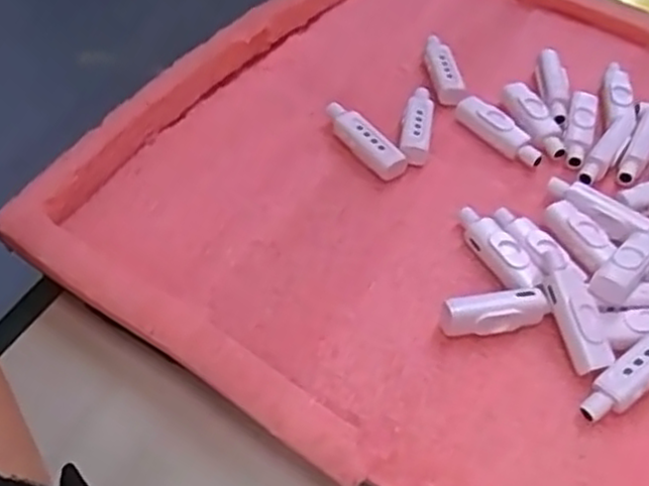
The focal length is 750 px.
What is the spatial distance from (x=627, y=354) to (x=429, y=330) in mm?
83

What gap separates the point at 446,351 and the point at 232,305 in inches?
3.75

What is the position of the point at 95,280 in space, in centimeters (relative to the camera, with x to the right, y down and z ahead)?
(-9.7, 1.6, 31.9)

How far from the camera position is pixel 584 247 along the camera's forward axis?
1.161 ft

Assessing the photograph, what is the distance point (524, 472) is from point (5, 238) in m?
0.244

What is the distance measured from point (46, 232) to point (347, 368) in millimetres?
146

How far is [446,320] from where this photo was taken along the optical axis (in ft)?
1.067

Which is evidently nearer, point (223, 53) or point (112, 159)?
point (112, 159)

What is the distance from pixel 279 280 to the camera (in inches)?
13.45

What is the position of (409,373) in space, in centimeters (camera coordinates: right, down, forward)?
(3.6, 5.5, 31.2)

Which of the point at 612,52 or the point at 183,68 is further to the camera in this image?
the point at 612,52

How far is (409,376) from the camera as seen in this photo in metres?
0.310

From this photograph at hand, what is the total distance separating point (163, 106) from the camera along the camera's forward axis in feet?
1.322

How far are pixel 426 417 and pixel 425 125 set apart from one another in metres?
0.172

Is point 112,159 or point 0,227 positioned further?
point 112,159

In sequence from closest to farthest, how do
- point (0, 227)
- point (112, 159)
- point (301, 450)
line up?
point (301, 450)
point (0, 227)
point (112, 159)

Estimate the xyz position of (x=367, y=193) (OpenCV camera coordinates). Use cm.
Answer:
(2.2, -2.5, 38.5)

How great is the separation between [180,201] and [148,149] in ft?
0.131

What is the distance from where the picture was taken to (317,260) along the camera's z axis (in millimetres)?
353

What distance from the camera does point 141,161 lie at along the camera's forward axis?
388 millimetres

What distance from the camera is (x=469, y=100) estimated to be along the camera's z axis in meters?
0.421

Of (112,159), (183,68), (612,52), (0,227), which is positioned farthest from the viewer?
(612,52)

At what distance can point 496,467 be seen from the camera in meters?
0.285
